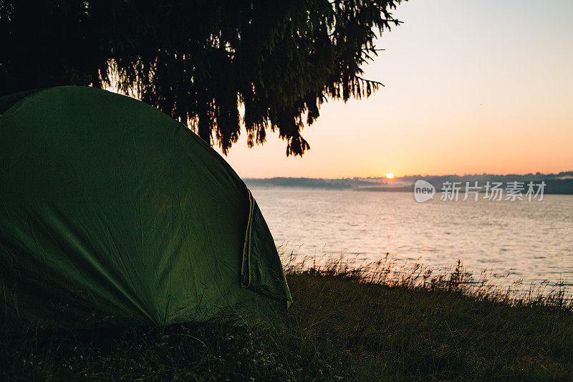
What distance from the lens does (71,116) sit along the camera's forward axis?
3.71m

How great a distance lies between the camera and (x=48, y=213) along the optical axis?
10.9ft

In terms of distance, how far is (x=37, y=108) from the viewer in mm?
3648

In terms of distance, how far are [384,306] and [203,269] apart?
3.00 m

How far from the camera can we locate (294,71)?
19.4ft

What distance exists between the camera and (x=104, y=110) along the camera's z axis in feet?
12.7

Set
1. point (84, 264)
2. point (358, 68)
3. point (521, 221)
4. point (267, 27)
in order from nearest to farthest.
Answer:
point (84, 264) < point (267, 27) < point (358, 68) < point (521, 221)

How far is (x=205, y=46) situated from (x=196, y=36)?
0.26 m

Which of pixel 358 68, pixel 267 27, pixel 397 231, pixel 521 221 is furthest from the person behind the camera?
pixel 521 221

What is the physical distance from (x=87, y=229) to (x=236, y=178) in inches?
59.3

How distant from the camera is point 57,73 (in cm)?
563

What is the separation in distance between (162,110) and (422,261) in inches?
501

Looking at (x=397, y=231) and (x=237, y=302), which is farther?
(x=397, y=231)

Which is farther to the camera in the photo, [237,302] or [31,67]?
[31,67]

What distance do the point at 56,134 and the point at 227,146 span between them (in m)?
3.67

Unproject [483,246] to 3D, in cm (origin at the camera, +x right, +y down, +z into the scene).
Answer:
(1038, 290, 2114)

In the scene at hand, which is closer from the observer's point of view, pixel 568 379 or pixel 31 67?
pixel 568 379

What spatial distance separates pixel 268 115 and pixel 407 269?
22.7 ft

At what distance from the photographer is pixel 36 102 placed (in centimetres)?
368

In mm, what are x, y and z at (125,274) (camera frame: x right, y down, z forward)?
(-1363, 704, 3404)

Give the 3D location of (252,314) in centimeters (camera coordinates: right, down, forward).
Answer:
(-33, 119, 387)

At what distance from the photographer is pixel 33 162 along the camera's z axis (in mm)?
3422

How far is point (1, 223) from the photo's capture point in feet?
10.6
